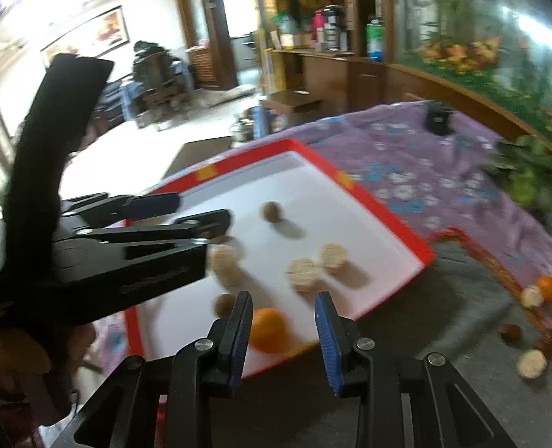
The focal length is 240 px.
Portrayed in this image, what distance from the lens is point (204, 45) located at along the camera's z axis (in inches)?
114.61

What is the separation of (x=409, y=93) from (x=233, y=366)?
4.907ft

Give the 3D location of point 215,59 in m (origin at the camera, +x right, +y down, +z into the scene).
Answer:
(-0.923, -2.503, 2.910)

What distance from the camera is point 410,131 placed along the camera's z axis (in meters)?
0.39

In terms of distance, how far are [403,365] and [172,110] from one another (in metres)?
3.63

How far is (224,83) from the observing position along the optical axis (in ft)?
10.27

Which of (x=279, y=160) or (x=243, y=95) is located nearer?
(x=279, y=160)

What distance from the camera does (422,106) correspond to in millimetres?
472

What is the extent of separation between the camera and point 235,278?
19.8cm

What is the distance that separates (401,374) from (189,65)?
15.670 ft

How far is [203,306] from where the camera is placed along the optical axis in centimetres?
19.3

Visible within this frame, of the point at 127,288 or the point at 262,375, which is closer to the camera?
the point at 127,288

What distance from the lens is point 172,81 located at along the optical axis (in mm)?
2389

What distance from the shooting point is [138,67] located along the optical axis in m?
1.97

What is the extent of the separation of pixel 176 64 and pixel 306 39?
206.5 centimetres

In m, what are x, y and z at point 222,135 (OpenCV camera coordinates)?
(-0.506, -0.844, 2.115)

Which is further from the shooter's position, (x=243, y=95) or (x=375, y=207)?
(x=243, y=95)

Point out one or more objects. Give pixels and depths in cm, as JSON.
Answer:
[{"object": "dark mat", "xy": [451, 312], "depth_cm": 16.0}, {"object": "orange", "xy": [269, 329], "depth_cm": 14.3}]
